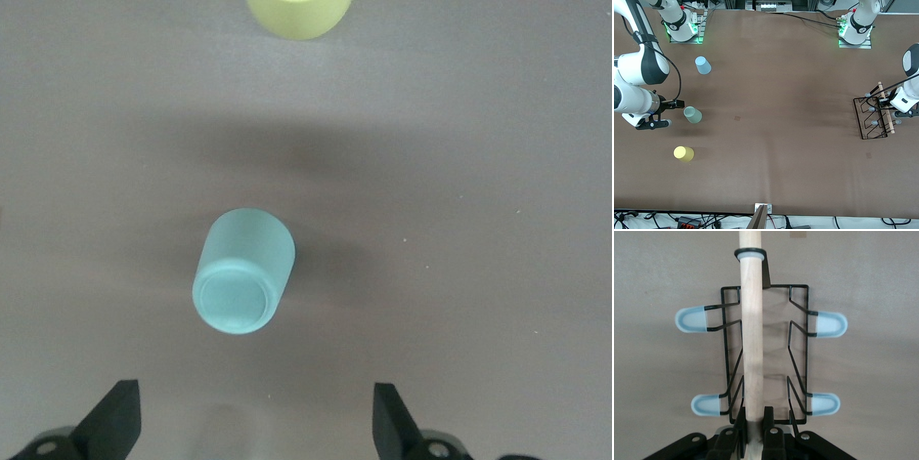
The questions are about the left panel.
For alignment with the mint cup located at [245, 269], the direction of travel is left.
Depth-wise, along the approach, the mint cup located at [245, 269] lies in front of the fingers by 4 inches.
